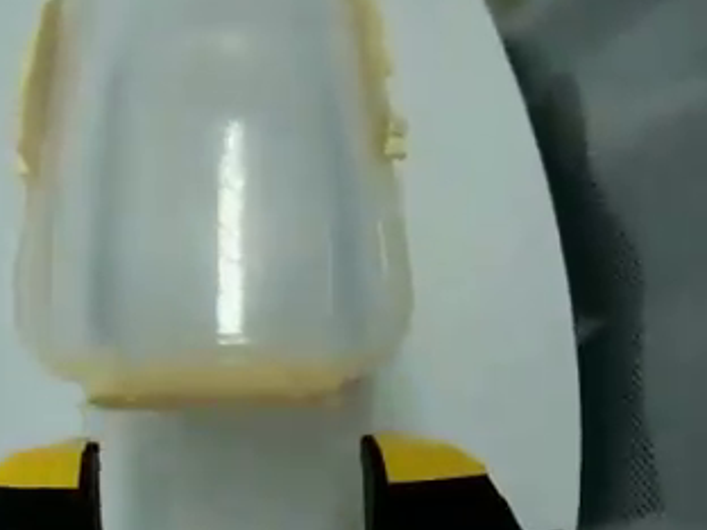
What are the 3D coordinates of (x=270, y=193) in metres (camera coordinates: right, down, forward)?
(-0.035, -0.030, 0.202)

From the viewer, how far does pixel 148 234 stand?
186mm

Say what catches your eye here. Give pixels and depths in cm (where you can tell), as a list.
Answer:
- yellow latch (223, 386): 17.8 cm
- clear plastic food container (214, 161)

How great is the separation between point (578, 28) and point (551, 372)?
6.99 inches

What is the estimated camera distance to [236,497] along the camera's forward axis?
170 millimetres

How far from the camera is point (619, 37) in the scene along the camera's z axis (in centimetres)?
20.5

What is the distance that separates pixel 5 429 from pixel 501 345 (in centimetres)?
21.6

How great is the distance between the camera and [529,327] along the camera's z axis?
0.696ft

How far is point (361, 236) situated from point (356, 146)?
43 mm

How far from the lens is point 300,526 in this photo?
0.172 metres

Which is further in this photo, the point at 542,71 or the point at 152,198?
the point at 542,71

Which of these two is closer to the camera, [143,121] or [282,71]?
[143,121]

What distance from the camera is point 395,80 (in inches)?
9.04

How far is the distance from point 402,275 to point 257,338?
66mm

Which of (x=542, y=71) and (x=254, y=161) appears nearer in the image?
(x=254, y=161)

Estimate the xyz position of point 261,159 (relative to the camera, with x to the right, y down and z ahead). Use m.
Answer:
(-0.040, -0.046, 0.205)

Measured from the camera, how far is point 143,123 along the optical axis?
197mm

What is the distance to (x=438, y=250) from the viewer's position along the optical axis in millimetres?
211
